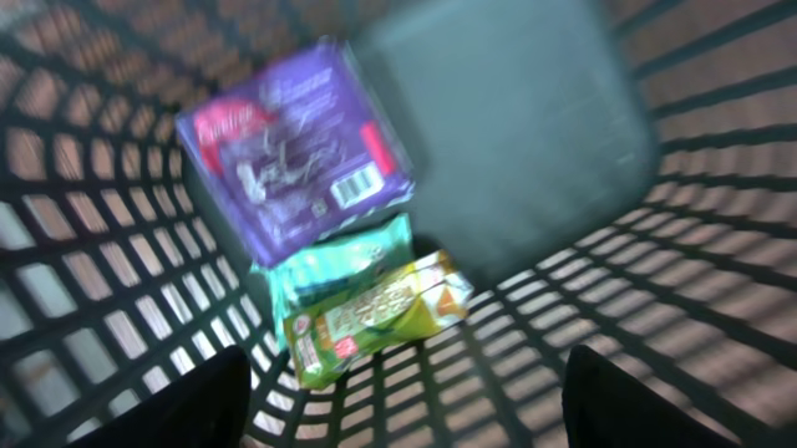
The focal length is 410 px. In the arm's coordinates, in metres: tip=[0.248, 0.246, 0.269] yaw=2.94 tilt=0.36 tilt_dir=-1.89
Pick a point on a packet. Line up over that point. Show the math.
Packet: at (386, 315)
Going straight down, the gripper lands at: (386, 238)
Gap right in the picture ≈ -0.001 m
Gap up in the picture ≈ -0.047 m
Picture right, in the arm's axes = (cos(yaw), sin(yaw)) = (cos(2.94), sin(2.94)) = (-0.980, 0.200)
Picture up, in the arm's axes = (-sin(yaw), cos(yaw)) = (-0.200, -0.980)
Move = gap right × picture right + gap up × picture up = -0.001 × (-0.980, 0.200) + (-0.047) × (-0.200, -0.980) = (0.010, 0.046) m
Goal = tip + move = (0.248, 0.246) + (0.010, 0.046) = (0.258, 0.292) m
Length of the move = √(0.010² + 0.046²) = 0.047 m
Already lined up (within 0.02 m)? 0.047 ≥ 0.02, so no
